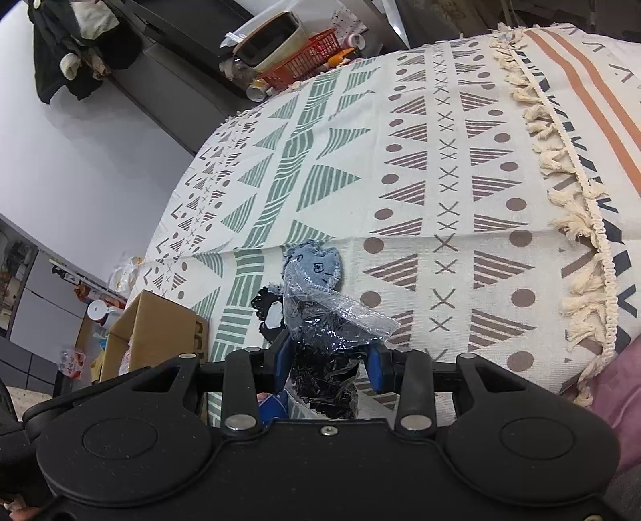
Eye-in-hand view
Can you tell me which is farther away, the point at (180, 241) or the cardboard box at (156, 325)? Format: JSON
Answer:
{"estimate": "point at (180, 241)"}
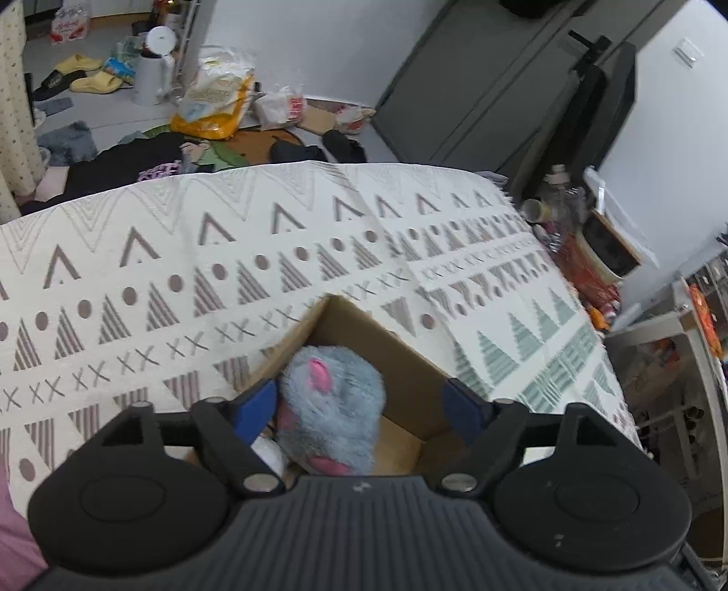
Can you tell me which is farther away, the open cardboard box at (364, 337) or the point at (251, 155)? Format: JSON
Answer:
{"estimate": "point at (251, 155)"}
